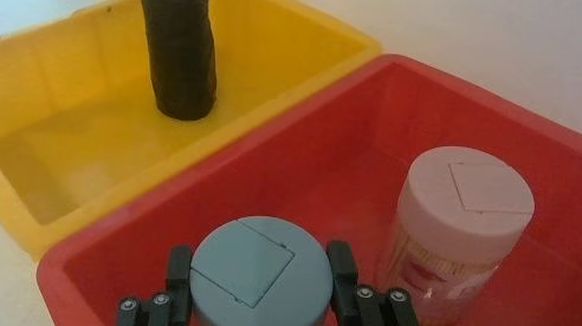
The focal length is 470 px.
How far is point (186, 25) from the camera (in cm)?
29.1
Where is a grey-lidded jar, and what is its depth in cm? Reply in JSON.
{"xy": [256, 278], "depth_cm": 15.8}
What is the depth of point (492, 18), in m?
0.30
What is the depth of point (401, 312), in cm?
14.2
